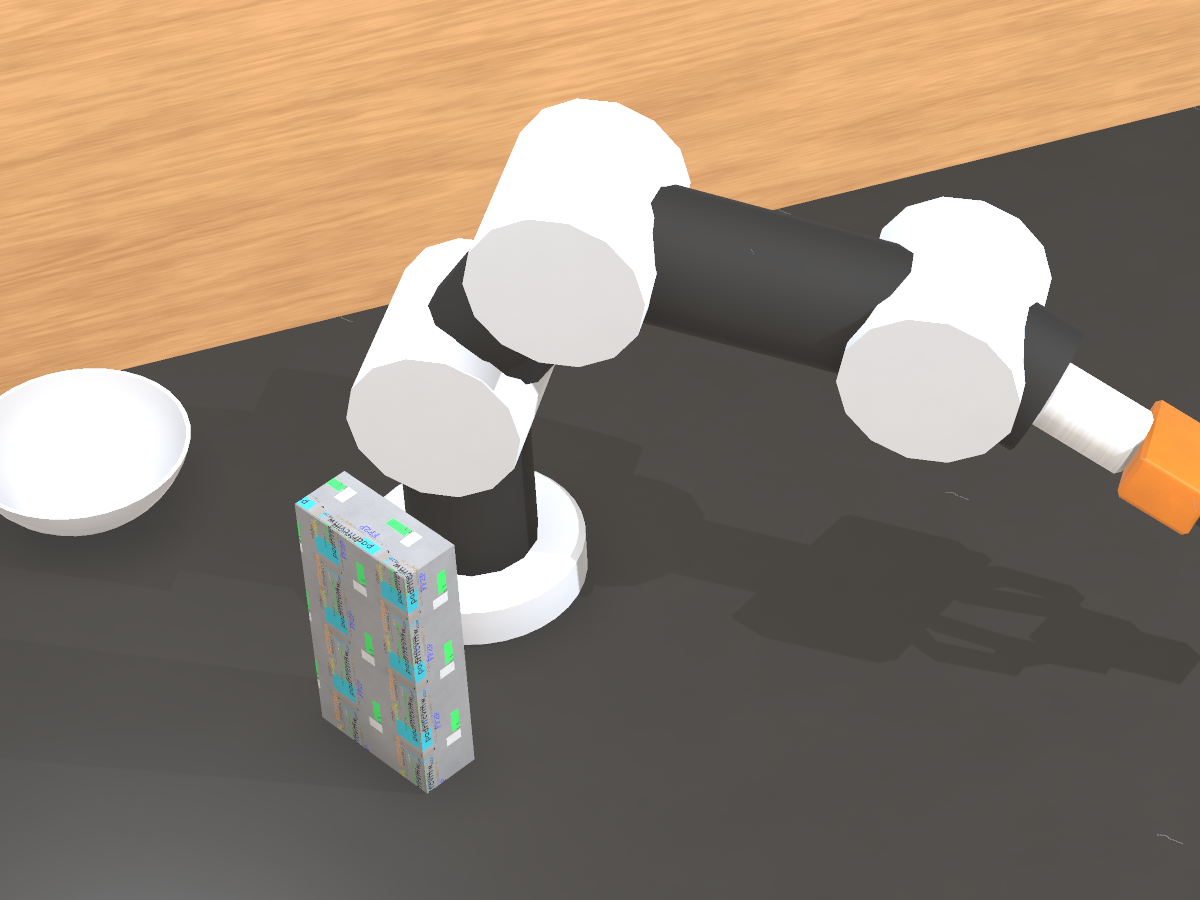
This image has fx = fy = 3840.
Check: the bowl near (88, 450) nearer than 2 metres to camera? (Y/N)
N
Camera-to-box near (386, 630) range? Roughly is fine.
2.2 metres
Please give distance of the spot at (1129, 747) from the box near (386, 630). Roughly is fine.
0.5 metres
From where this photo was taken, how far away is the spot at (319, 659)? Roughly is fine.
2.3 metres
